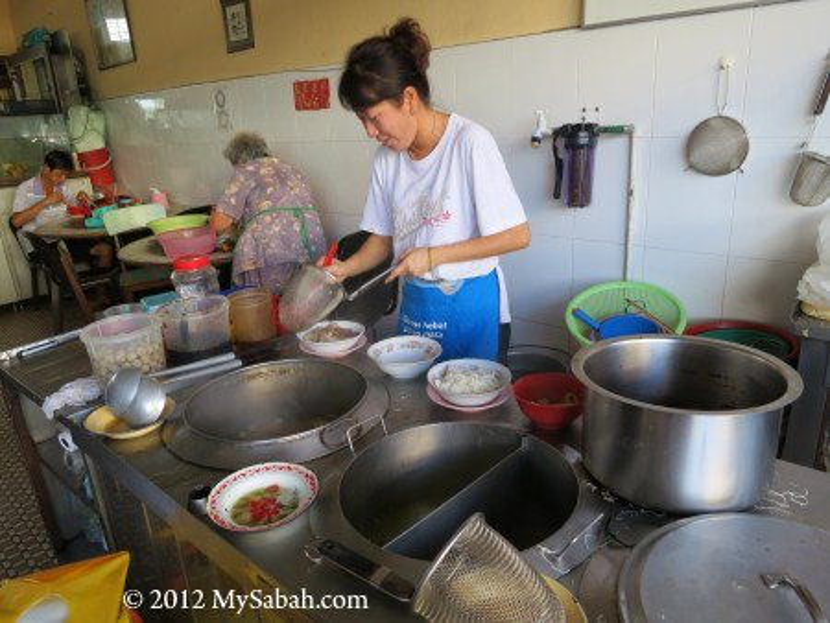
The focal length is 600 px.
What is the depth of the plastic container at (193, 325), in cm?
164.4
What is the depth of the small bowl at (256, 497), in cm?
101.8
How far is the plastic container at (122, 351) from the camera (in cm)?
150.2
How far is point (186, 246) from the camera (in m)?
3.283
